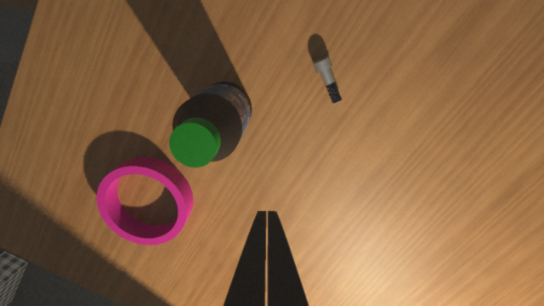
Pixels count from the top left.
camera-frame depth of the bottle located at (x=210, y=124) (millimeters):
193
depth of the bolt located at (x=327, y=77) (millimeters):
263
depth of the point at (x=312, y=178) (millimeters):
312
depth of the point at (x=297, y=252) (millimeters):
348
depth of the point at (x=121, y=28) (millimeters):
269
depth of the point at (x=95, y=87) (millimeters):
289
